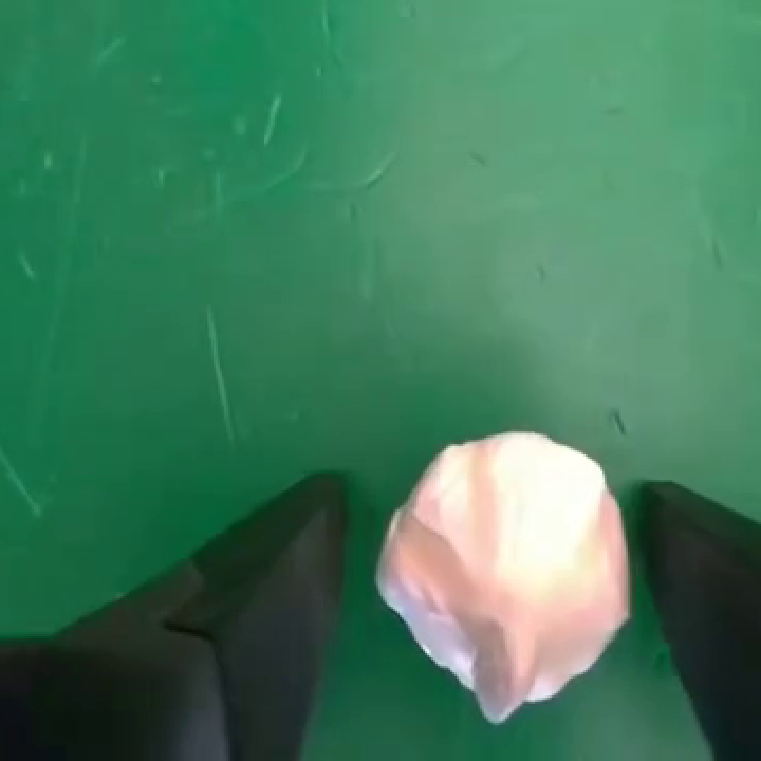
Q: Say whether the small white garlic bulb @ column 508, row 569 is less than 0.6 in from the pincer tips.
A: no
